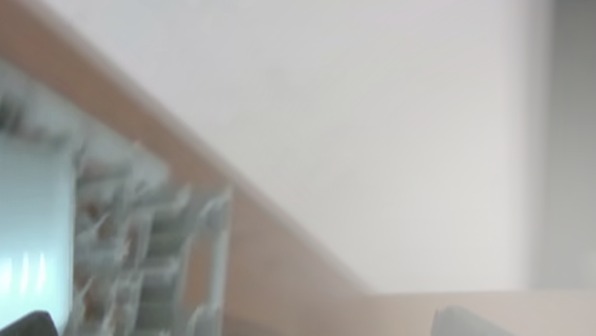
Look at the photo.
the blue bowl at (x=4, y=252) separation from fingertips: 14.1cm
